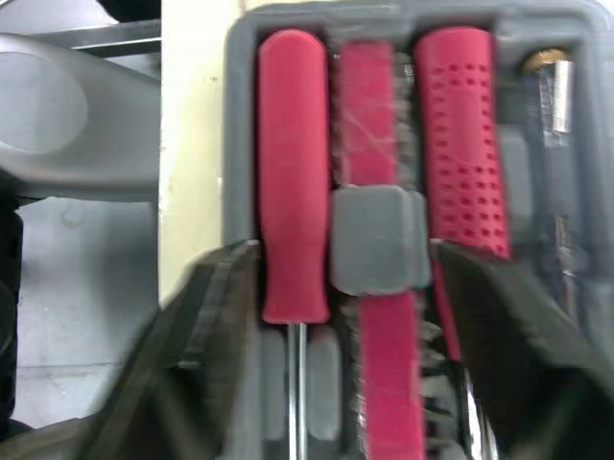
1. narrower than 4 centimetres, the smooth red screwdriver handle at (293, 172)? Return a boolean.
True
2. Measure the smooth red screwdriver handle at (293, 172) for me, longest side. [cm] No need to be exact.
It's about 9 centimetres long.
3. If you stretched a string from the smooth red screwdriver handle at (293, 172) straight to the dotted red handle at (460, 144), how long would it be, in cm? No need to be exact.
Estimated: 5 centimetres.
